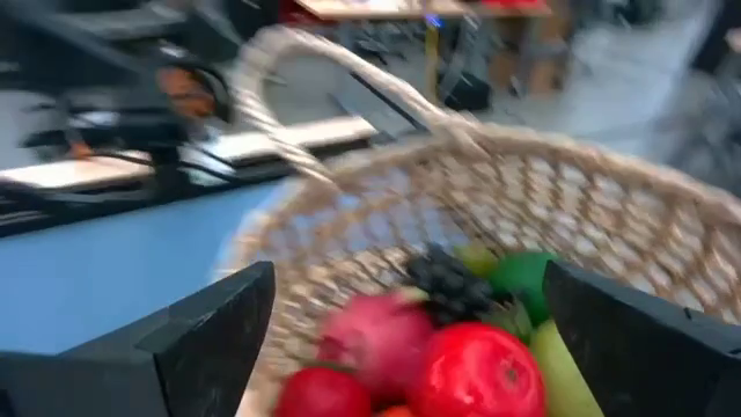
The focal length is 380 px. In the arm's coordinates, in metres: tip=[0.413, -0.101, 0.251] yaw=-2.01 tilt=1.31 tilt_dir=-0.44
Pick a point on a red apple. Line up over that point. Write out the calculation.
Red apple: at (481, 371)
Spot straight below the gripper: below the picture
Offset right in the picture ≈ 0.049 m
Offset up in the picture ≈ 0.035 m
Picture right, in the arm's axes = (cos(yaw), sin(yaw)) = (cos(-2.01), sin(-2.01)) = (-0.425, -0.905)
Picture up, in the arm's axes = (-sin(yaw), cos(yaw)) = (0.905, -0.425)
Move = offset right × picture right + offset up × picture up = 0.049 × (-0.425, -0.905) + 0.035 × (0.905, -0.425) = (0.011, -0.059) m
Goal = tip + move = (0.413, -0.101) + (0.011, -0.059) = (0.424, -0.160) m
Distance to move = √(0.011² + (-0.059)²) = 0.060 m
Lined up before the move (within 0.02 m)? 0.060 ≥ 0.02, so no
